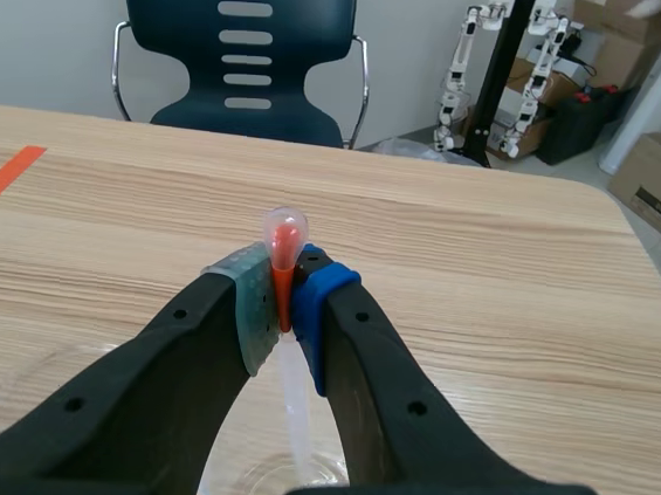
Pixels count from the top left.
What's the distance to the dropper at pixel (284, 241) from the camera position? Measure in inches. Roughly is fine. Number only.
4
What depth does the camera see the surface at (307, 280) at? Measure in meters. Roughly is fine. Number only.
0.11
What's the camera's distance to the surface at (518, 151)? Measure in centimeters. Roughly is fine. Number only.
186
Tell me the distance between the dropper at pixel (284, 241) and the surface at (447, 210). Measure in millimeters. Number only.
307
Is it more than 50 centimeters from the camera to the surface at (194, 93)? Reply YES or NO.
YES
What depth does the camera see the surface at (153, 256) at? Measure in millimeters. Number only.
324
